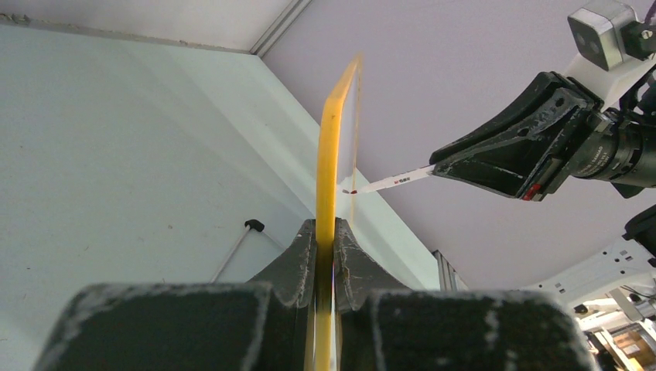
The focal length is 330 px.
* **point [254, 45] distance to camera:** 83.5 cm
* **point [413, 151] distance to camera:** 86.0 cm
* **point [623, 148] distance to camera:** 27.7 cm
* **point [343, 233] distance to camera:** 12.1 cm
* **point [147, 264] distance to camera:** 27.2 cm
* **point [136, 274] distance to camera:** 26.0 cm
